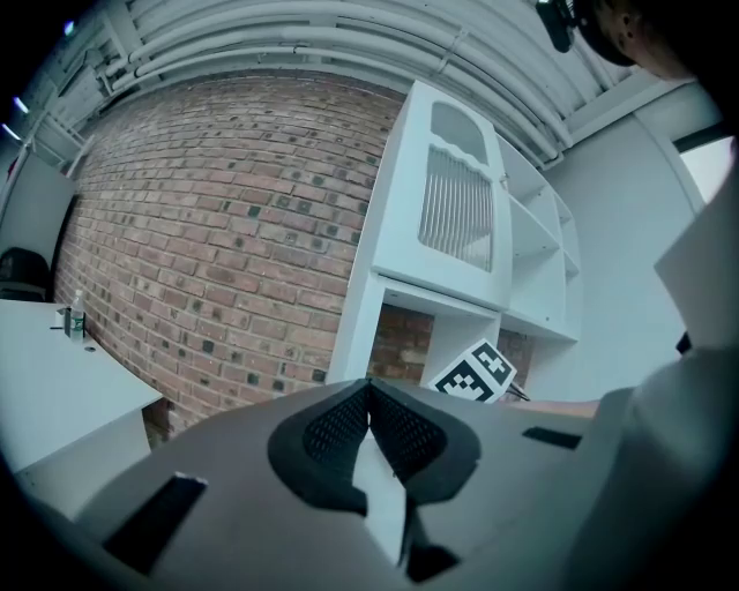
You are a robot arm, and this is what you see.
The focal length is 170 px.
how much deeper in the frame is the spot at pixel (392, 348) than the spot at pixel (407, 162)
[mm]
311mm.
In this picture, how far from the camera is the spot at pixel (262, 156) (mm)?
506mm.
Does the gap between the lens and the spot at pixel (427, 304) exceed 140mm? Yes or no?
Yes.
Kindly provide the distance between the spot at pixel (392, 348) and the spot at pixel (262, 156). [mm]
871mm.
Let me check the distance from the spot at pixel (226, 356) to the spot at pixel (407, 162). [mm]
702mm.
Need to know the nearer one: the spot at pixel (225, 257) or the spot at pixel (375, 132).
The spot at pixel (225, 257).
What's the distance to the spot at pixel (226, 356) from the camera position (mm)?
447mm.
